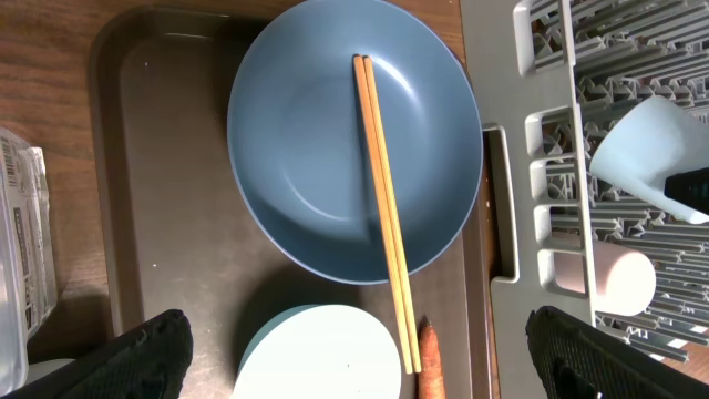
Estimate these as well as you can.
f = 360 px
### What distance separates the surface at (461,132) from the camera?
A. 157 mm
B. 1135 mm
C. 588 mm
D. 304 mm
D. 304 mm

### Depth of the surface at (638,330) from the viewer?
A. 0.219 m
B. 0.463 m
B. 0.463 m

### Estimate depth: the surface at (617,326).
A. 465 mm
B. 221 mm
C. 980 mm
A. 465 mm

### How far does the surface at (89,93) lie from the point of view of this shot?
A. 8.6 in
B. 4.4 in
A. 8.6 in

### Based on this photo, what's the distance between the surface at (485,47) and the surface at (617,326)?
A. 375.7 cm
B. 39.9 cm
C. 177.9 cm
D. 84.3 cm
B. 39.9 cm

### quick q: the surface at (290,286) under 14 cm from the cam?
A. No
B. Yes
A. No

